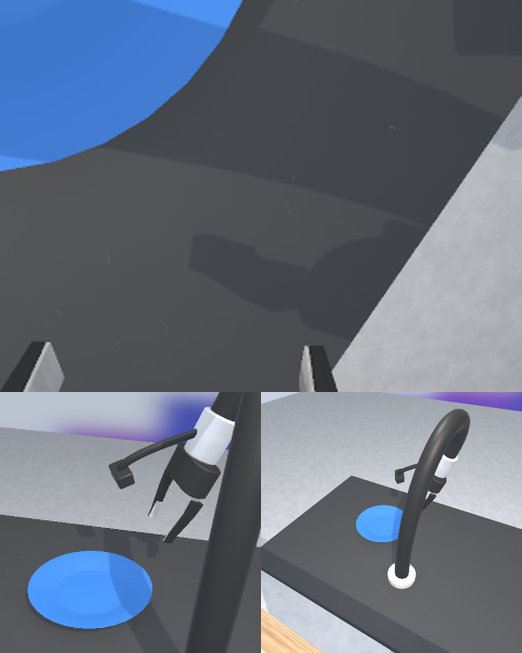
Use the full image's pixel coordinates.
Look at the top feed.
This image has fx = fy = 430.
[INFO] measured depth of the surface at <356, 77> (mm): 193
[INFO] depth to the surface at <259, 229> (mm): 202
[INFO] camera range to the surface at <223, 171> (mm): 190
[INFO] measured distance the surface at <215, 123> to the surface at <356, 77> (mm): 65
[INFO] the surface at <259, 229> to the surface at <57, 89> dist (mm): 102
[INFO] distance camera to the surface at <90, 39> (mm): 154
[INFO] greater camera distance (the surface at <57, 89>, the surface at <215, 123>): surface at <215, 123>
[INFO] real distance the surface at <90, 39> to the surface at <223, 171> (mm): 71
